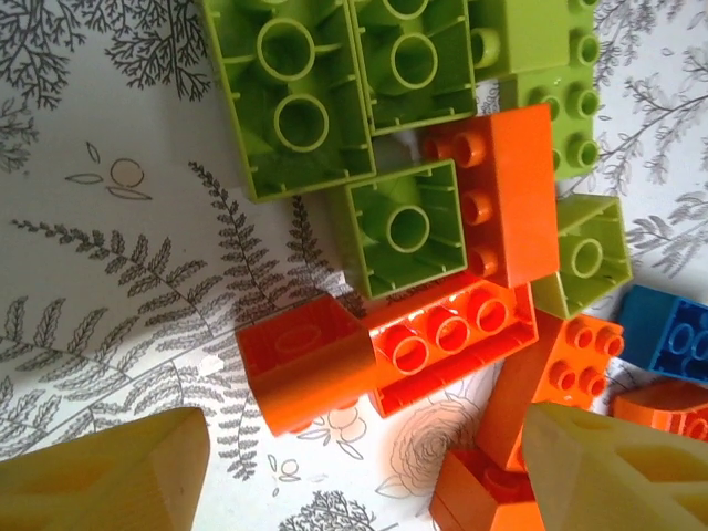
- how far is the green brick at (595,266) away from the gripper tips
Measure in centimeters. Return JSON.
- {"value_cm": 10.0}
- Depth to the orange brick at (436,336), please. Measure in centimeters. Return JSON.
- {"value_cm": 13.9}
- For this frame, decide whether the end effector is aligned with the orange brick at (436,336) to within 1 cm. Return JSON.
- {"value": false}
